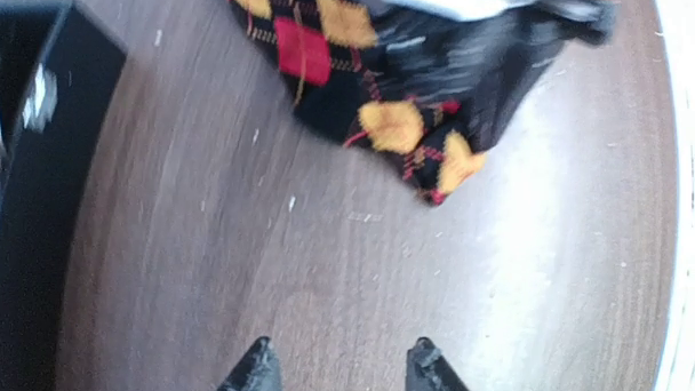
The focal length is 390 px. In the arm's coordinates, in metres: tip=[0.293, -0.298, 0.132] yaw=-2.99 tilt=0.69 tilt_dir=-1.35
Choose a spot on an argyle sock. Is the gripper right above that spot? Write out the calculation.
Argyle sock: at (314, 33)
Where the gripper would land: (355, 303)
Error right in the image: about -0.026 m
Error up in the image: about 0.168 m
Image right, in the arm's axes = (cos(yaw), sin(yaw)) = (cos(-2.99), sin(-2.99)) = (-0.989, -0.151)
Image up, in the arm's axes = (-sin(yaw), cos(yaw)) = (0.151, -0.989)
Move = error right * image right + error up * image up = -0.026 * (-0.989, -0.151) + 0.168 * (0.151, -0.989) = (0.051, -0.162) m
New position = tip + move = (0.293, -0.298) + (0.051, -0.162) = (0.344, -0.460) m
Length of the move = sqrt(0.051^2 + (-0.162)^2) = 0.170 m
Lined up (within 0.02 m)? 0.170 >= 0.02, so no
